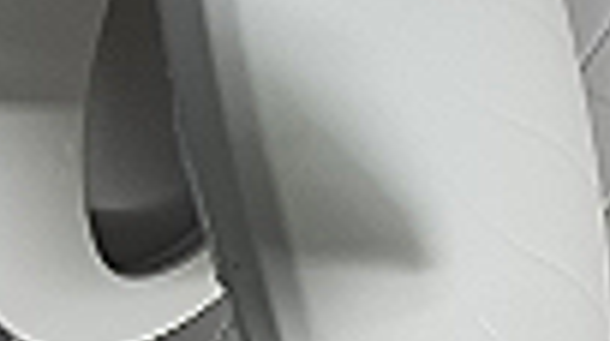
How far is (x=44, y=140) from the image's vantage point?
26.0 centimetres

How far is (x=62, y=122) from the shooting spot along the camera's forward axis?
10.19 inches

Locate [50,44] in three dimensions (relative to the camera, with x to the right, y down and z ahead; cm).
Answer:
(-11.0, -5.4, 23.7)

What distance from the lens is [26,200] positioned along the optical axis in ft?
0.896

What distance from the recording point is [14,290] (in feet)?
0.991

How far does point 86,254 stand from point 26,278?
0.106 feet

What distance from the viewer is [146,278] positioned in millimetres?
377

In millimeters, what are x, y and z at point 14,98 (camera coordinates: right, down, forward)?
(-128, -32, 242)

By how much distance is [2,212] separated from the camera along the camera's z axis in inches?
10.63

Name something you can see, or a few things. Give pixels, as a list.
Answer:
- partly raised lid (403,128)

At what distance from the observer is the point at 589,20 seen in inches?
17.44

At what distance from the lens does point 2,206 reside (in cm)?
26.8
